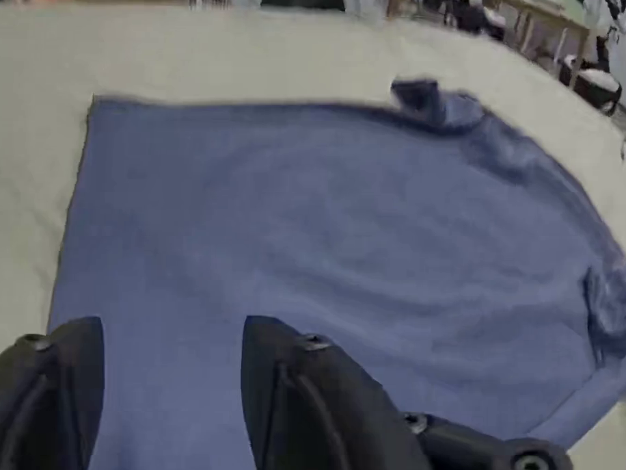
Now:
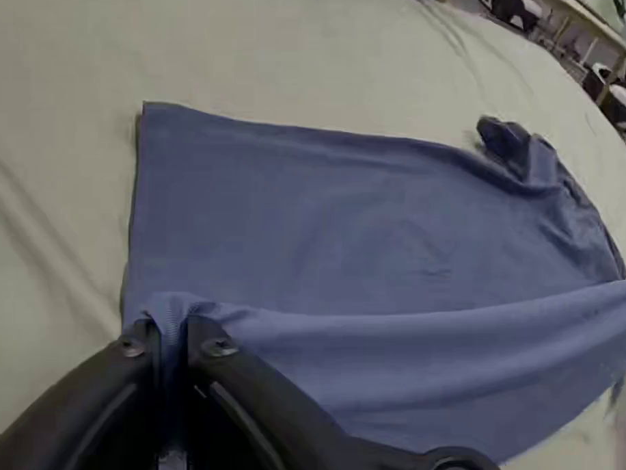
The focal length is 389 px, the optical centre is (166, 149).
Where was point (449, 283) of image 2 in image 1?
[363, 188]
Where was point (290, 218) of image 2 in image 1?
[209, 151]
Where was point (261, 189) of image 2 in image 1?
[186, 137]
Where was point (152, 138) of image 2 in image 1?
[103, 115]
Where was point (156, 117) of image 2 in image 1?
[103, 105]
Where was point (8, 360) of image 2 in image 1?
out of view
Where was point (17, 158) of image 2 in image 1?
[3, 134]
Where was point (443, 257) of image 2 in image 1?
[355, 171]
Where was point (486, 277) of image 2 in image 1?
[404, 184]
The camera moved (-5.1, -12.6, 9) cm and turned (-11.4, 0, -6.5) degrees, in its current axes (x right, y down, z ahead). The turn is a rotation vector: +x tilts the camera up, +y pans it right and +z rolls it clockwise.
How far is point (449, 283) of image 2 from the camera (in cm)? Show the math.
In image 1: (363, 188)
Lens distortion: too large to triangulate
Estimated depth ≈ 26.5 cm
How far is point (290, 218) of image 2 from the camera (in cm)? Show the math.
In image 1: (209, 151)
Lens distortion: small
With the camera's turn undone = (209, 151) rotated by (11.4, 0, 6.5) degrees = (214, 78)
Disparity in y = 78 - 218 = -140 px
Pixels from centre = 78 - 149 = -71 px
Depth = (focal length * move down - pixels from centre * move ahead) / disparity = (389 * (-12.6) - (-71) * 9) / (-140) = (-4901.4 - (-639)) / (-140) = -4262.4 / (-140) = 30.4 cm
